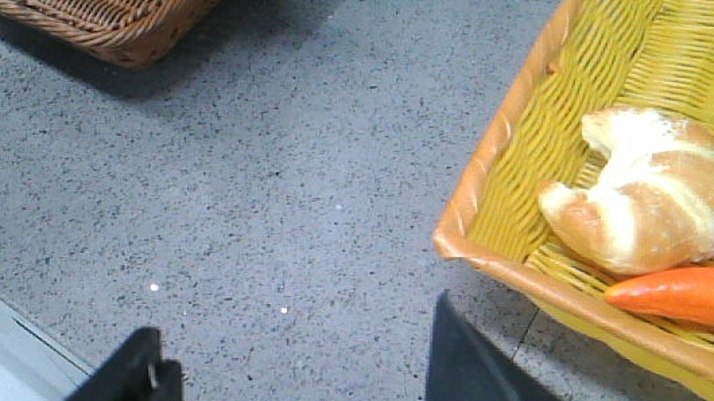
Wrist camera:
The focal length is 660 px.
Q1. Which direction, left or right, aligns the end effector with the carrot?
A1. Right

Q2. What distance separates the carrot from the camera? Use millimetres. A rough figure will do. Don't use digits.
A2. Two hundred ninety-eight millimetres

